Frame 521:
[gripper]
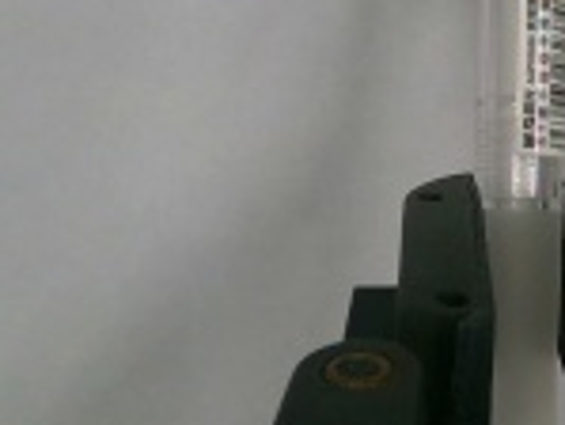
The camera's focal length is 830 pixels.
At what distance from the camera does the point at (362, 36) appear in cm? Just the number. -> 15.0
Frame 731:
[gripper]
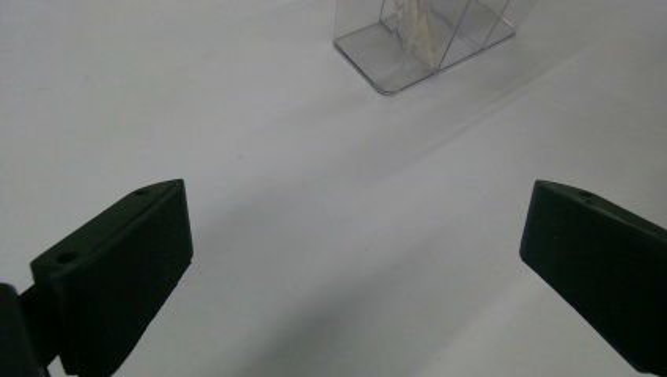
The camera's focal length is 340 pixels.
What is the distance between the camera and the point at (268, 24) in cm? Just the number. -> 23.3
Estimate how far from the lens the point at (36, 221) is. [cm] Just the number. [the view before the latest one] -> 14.5
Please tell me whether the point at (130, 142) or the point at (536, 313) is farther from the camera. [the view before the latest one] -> point at (130, 142)
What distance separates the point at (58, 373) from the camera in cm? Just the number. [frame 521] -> 14.3
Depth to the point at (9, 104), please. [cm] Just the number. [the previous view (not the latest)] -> 14.6
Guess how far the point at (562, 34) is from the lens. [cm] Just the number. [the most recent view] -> 25.2
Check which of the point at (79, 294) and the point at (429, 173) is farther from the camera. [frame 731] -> point at (429, 173)
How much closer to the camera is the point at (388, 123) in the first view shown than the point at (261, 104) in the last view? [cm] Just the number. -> 5.0
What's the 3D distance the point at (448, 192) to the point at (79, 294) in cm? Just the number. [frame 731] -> 16.2
